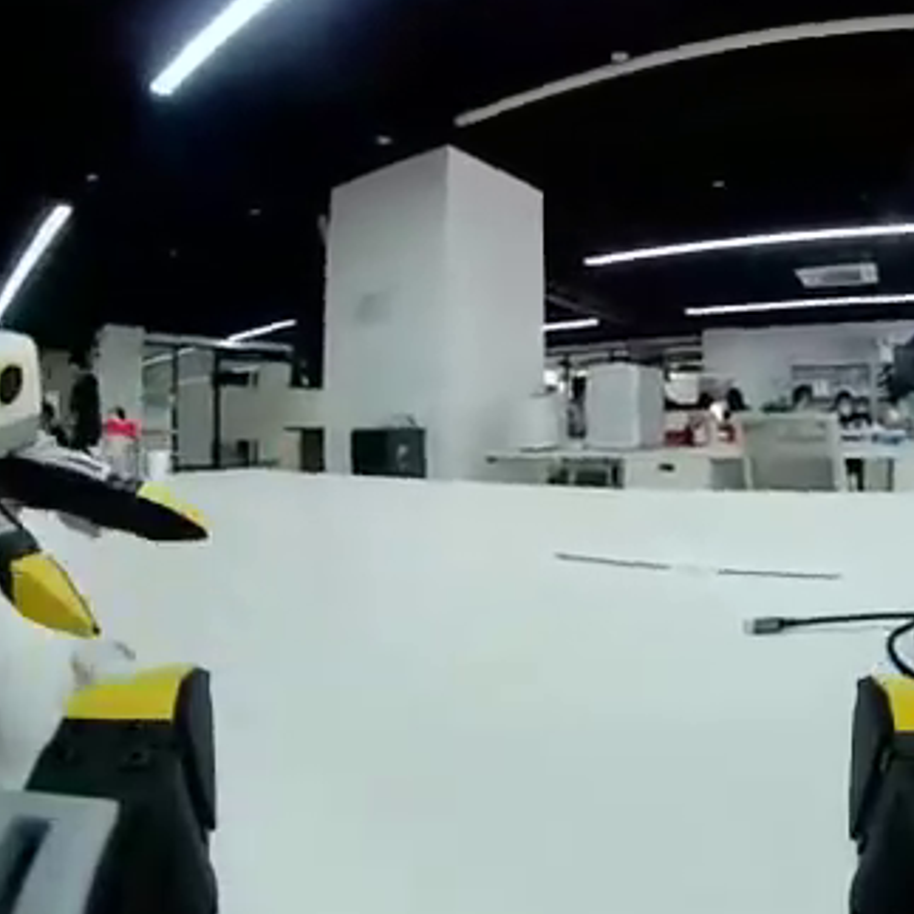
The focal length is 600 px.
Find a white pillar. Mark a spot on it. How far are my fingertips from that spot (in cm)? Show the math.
Where the fingertips would meet: pixel (579, 669), depth ~ 12.8 cm
White pillar: pixel (431, 307), depth ~ 343.3 cm
Ahead = object depth - fingertip depth = 343.3 - 12.8 = 330.5 cm
Right of the fingertips ~ -58.8 cm
Down from the fingertips ~ -75.1 cm
Distance = sqrt(ahead**2 + right**2 + down**2) = sqrt(330.5**2 + (-58.8)**2 + (-75.1)**2) = 344.0 cm
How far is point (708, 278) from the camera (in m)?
5.32
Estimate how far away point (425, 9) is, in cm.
226.8
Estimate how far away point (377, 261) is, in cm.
364.9
